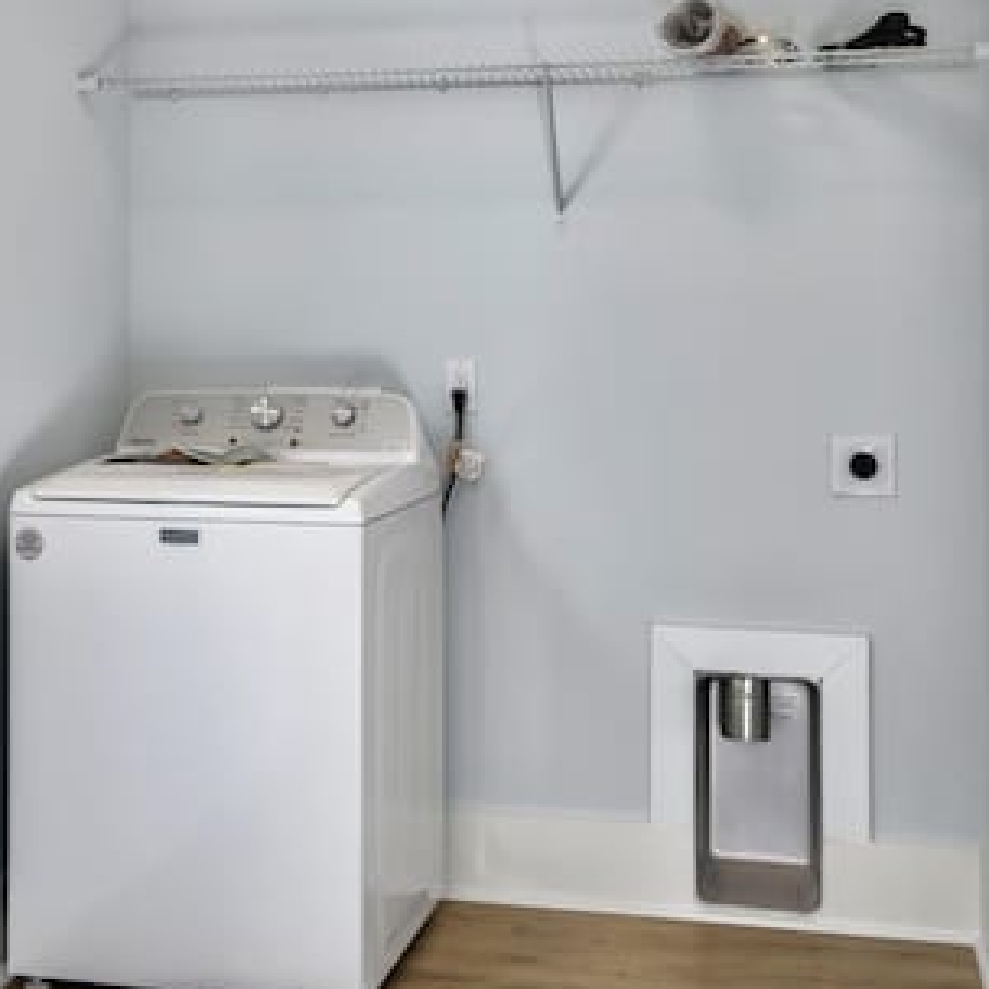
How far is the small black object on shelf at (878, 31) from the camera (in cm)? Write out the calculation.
Endpoints: (820, 46), (928, 40)
Physical size ≈ 19.1 cm
Size in pixels = √((928 − 820)² + (46 − 40)²) = 108 px
Focal length ≈ 1640 px
Depth = focal length × physical size / size in pixels = 1640 × 19.1 / 108 = 290.0 cm
